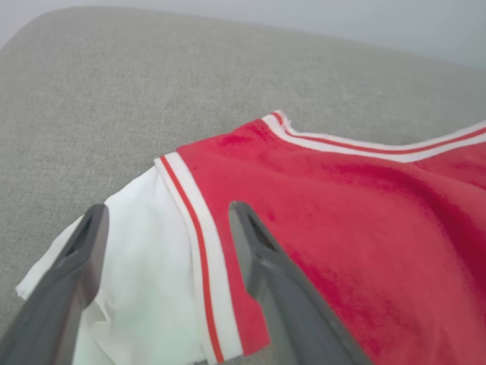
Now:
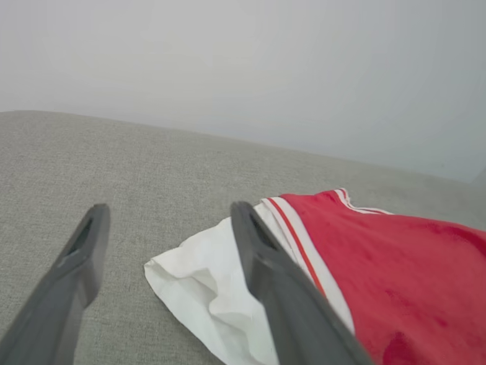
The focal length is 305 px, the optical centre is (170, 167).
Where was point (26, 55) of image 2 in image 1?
out of view
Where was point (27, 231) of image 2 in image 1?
[119, 162]
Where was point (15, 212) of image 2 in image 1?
[103, 139]
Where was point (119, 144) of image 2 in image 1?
[200, 51]
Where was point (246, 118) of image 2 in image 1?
[342, 7]
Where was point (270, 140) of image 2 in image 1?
[367, 35]
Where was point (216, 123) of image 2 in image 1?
[303, 13]
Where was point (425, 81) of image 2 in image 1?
out of view
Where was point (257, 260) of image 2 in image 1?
on the gripper
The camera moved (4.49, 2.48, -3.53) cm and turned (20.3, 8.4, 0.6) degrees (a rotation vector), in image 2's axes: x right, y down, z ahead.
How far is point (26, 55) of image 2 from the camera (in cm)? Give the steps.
In image 1: out of view, so can't triangulate
Depth by eye ≈ 54.9 cm
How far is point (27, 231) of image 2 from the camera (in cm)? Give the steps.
In image 1: (119, 162)
Lens distortion: small
Corrected for the turn = (119, 162) rotated by (-20.3, -8.4, -0.6) degrees = (67, 277)
Disparity in y = 277 - 231 = 46 px
Pixels from centre = 277 - 167 = 110 px
Depth = (focal length × move down - pixels from centre × move ahead) / disparity = (305 × 2.48 - 110 × (-3.53)) / 46 = (756.4 - (-388.3)) / 46 = 1144.7 / 46 = 24.9 cm
